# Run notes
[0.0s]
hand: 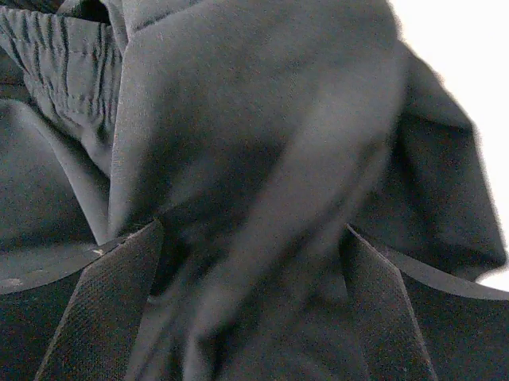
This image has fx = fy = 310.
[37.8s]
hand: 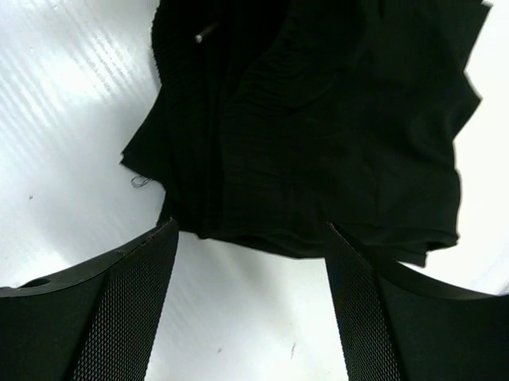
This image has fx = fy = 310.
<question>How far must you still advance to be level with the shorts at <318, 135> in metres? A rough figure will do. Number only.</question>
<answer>0.07</answer>
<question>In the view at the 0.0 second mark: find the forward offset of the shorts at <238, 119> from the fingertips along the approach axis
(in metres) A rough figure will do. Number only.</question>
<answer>0.02</answer>
